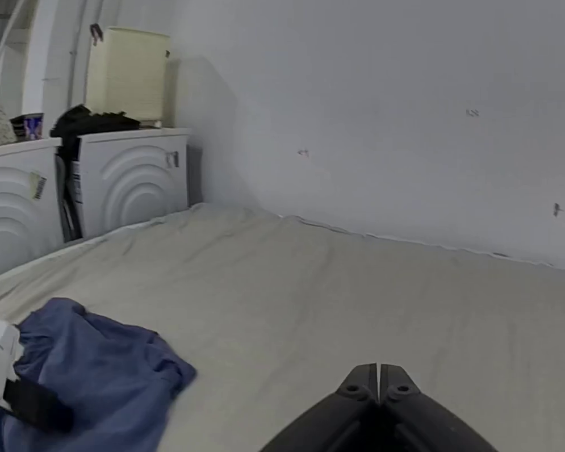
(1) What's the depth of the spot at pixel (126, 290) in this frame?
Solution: ~26.9 inches
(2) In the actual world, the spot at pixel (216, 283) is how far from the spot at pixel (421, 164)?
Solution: ~30.5 inches
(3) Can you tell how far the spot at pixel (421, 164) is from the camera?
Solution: ~40.5 inches
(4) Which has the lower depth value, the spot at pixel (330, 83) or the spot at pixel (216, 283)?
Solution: the spot at pixel (216, 283)
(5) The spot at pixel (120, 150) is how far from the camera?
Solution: ~48.5 inches
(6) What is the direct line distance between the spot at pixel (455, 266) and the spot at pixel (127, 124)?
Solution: ~54.6 inches
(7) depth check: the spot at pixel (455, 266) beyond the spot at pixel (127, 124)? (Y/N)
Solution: N
